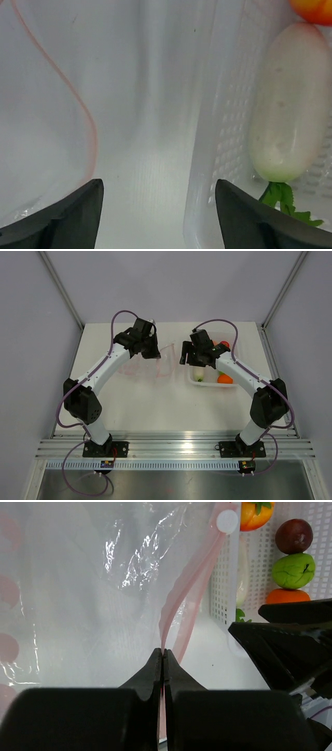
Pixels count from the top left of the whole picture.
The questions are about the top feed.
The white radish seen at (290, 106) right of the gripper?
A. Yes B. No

A. Yes

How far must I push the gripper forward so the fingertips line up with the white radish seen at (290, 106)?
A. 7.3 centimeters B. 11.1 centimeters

A. 7.3 centimeters

